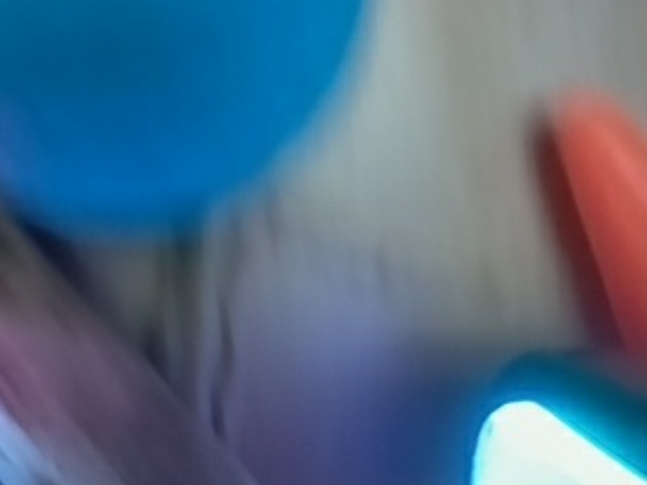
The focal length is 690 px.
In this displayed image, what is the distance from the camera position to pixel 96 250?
7.3cm

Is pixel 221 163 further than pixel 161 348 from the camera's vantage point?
No

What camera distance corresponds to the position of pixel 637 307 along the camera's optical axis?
8.2 centimetres

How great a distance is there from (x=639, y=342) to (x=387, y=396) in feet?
0.093

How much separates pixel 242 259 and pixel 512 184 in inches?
1.26

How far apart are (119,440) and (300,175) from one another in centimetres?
3.4

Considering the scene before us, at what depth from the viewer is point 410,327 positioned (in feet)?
0.269

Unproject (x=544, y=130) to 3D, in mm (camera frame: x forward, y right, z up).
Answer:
(83, 25, 13)

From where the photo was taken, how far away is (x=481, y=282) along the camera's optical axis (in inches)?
3.27

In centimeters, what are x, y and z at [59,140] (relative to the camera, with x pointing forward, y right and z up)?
(4.2, -1.7, 0.6)

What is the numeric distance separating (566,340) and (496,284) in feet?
0.036

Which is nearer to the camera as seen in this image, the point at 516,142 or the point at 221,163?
the point at 221,163

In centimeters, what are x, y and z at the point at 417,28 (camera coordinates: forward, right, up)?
(7.8, 1.1, 2.4)

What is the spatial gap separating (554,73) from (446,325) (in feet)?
0.102

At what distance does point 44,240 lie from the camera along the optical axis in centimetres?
7.1

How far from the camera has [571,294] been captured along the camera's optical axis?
8.6 cm

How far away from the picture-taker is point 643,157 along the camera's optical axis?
3.11 inches

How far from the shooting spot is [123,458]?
68mm

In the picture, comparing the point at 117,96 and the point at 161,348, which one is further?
the point at 161,348

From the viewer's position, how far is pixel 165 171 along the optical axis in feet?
0.147

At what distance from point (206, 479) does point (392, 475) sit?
23mm
